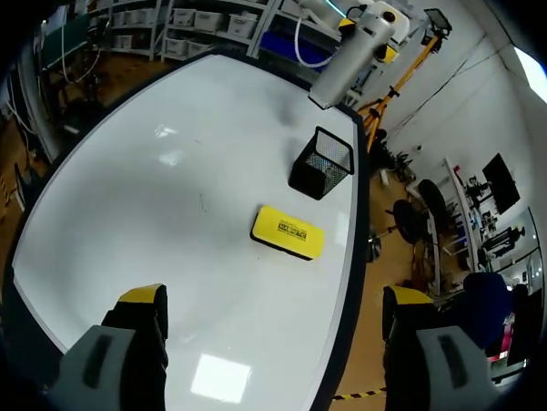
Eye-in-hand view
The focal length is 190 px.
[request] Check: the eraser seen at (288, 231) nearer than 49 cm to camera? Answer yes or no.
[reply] yes
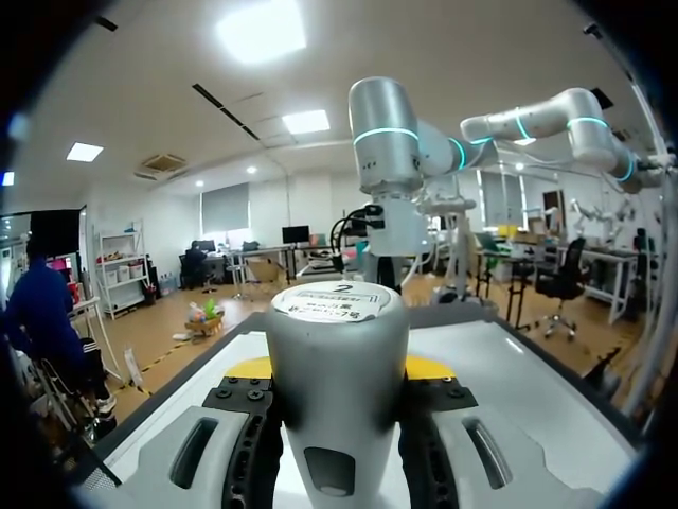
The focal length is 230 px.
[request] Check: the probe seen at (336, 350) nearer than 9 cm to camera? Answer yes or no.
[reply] yes
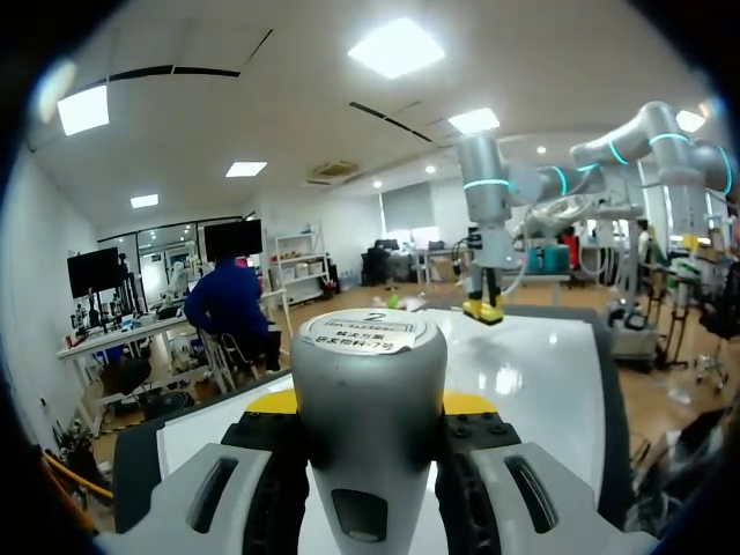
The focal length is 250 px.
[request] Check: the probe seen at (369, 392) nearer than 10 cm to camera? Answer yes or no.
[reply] yes
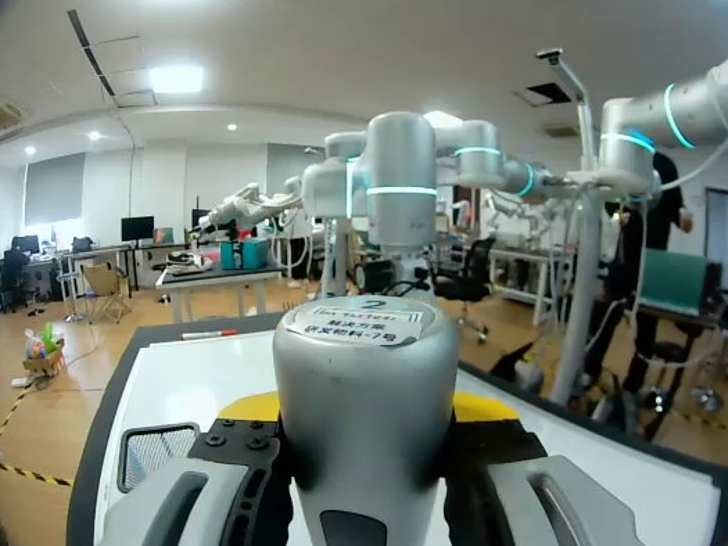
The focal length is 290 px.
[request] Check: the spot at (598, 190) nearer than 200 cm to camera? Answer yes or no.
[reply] yes
